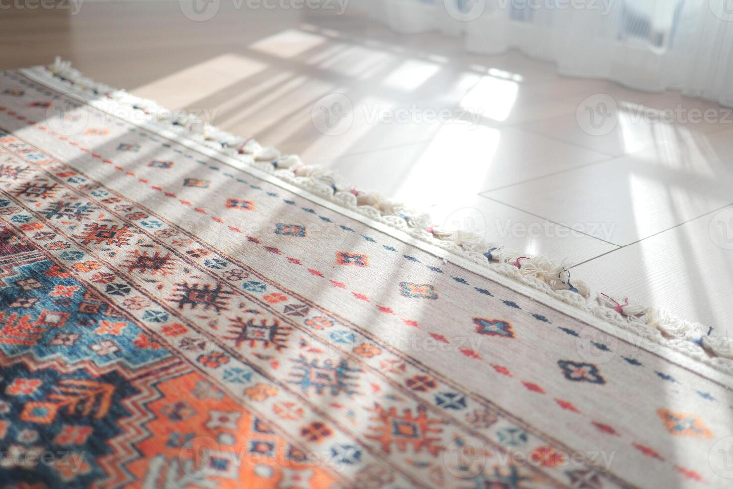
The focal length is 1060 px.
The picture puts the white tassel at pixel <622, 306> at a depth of 38.7 inches.
